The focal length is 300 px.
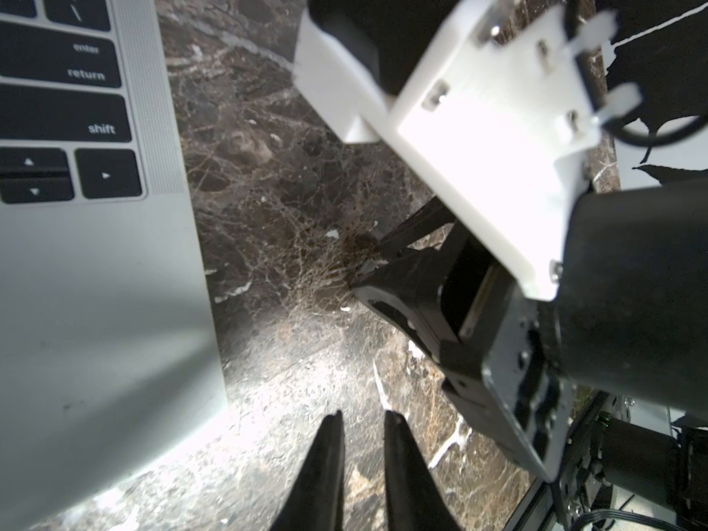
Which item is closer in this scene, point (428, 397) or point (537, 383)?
point (537, 383)

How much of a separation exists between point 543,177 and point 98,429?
0.156 metres

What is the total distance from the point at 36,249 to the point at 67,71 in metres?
0.058

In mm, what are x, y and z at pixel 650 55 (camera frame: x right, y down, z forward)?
(436, -287, 414)

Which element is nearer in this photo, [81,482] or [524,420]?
[524,420]

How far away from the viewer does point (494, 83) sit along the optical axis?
58mm

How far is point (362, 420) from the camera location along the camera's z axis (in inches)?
6.98

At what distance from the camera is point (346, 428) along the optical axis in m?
0.172

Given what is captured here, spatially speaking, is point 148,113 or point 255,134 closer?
point 148,113

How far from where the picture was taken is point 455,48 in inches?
2.13

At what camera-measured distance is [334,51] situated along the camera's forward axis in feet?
0.213

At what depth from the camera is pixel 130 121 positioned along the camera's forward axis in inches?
4.47

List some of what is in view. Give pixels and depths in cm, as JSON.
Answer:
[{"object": "black keys", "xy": [43, 110], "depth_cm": 10.1}]

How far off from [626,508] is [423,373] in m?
0.346

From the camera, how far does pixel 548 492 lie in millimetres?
286

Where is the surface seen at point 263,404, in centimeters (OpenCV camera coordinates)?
(-4.3, 6.3, 14.7)

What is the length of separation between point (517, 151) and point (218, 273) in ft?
0.408

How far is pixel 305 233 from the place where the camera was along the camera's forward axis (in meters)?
0.160
